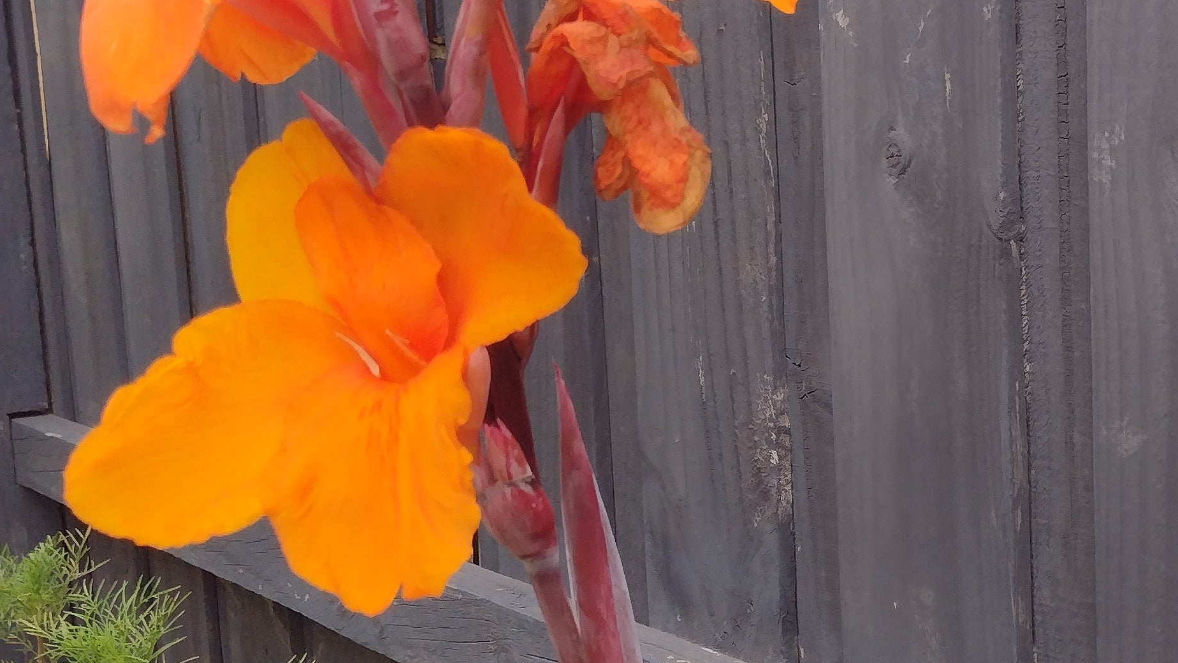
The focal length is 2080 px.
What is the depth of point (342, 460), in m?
0.405
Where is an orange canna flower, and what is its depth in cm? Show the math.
Position in the image: (336, 369)
Edges: (194, 542), (505, 154)
Span in pixels = √((505 − 194)² + (542 − 154)²) = 497 px
Physical span ≈ 10.0 cm
Depth = focal length × physical span / span in pixels = 2080 × 10.0 / 497 = 41.9 cm
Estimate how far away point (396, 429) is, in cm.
41.1
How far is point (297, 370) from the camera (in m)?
0.422
